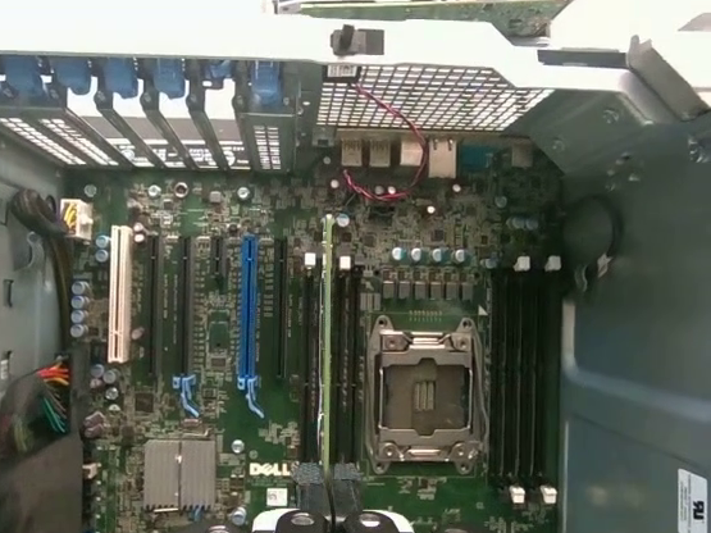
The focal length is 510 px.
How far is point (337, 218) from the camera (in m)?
0.327
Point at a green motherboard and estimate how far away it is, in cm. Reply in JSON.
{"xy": [265, 278], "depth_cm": 33.2}
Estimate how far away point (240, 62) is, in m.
0.214
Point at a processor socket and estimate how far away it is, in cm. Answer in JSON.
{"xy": [424, 395], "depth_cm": 33.0}
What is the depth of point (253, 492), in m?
0.329
